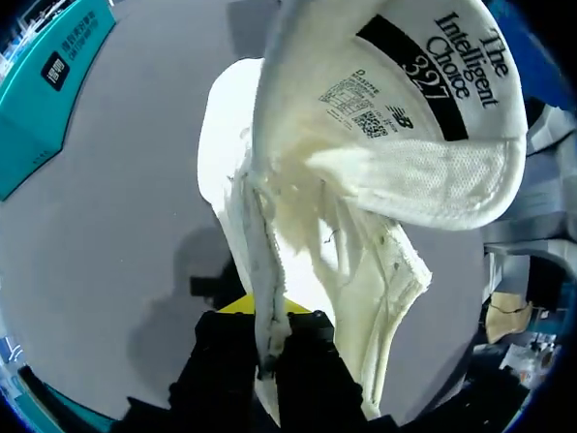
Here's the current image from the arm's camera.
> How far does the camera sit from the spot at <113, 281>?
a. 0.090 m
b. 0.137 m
b
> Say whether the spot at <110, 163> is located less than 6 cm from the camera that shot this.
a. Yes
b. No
b
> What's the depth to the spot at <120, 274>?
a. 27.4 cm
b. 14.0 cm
b
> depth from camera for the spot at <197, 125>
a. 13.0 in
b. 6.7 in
b
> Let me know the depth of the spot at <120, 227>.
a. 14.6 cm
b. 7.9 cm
a
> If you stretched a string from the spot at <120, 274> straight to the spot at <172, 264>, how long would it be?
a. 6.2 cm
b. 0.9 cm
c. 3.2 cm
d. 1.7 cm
a
